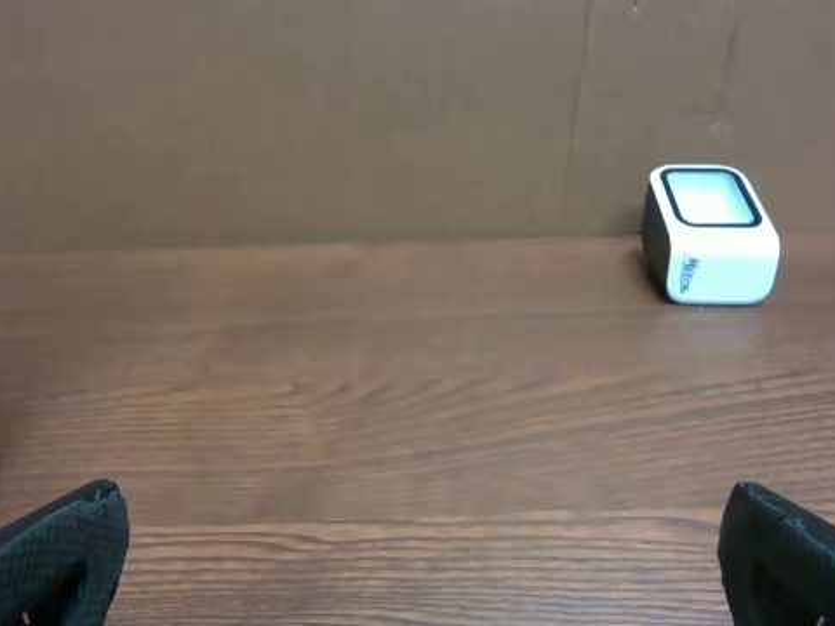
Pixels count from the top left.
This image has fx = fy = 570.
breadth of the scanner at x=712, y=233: 11.3 centimetres
